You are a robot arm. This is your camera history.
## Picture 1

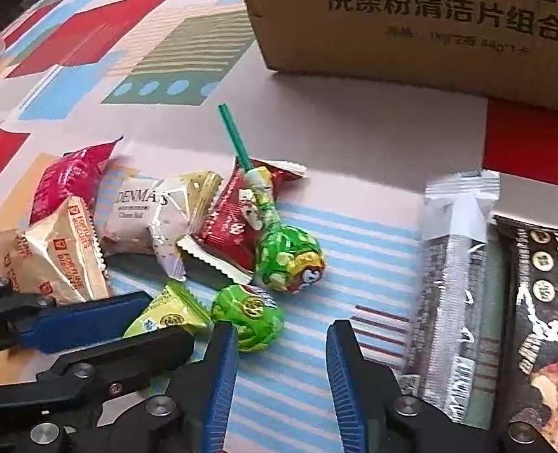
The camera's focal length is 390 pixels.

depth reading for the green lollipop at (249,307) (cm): 13.0
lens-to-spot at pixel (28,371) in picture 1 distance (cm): 16.1
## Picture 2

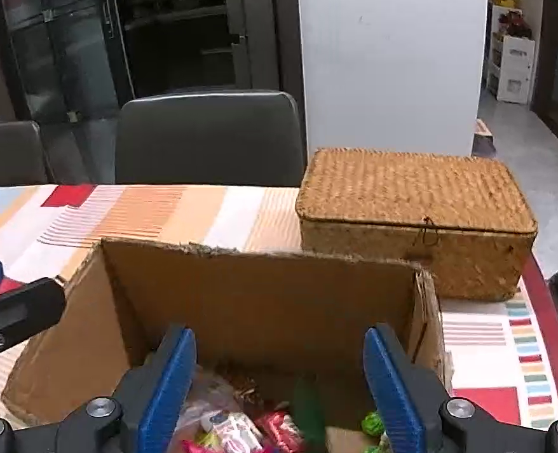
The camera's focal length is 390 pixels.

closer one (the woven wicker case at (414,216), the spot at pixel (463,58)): woven wicker case at (414,216)
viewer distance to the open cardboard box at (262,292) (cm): 26.6
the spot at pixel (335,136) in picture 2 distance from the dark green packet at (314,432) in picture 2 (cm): 117.1
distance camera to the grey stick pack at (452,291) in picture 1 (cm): 11.9
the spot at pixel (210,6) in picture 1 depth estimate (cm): 34.3
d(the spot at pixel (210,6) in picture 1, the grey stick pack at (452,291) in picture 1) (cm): 35.2
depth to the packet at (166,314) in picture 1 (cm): 14.9
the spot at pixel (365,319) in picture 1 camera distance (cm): 13.9
